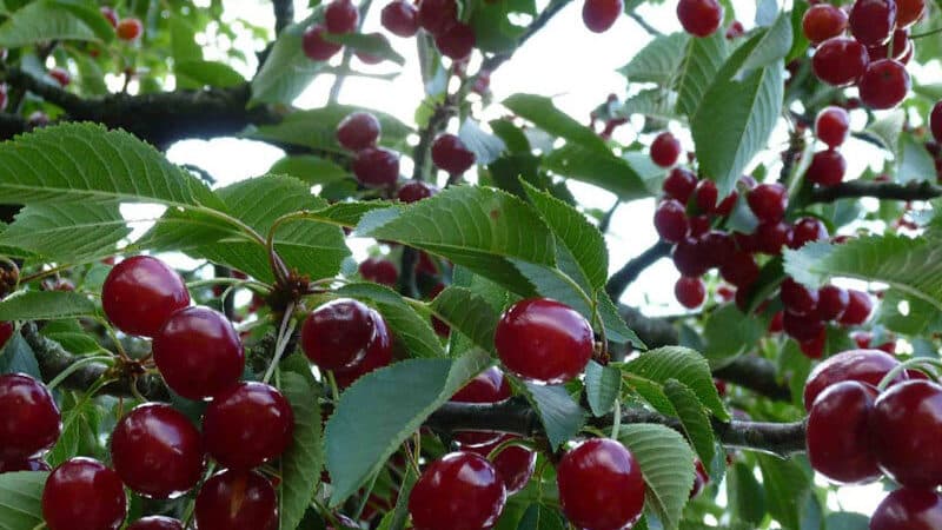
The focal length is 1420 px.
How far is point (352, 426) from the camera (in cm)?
31.0
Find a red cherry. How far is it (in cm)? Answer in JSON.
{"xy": [843, 434], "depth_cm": 30.9}
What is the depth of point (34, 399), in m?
0.358
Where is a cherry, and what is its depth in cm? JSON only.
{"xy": [544, 340], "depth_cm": 32.2}
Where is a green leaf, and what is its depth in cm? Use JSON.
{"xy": [386, 422], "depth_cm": 31.1}
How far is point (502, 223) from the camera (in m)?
0.329
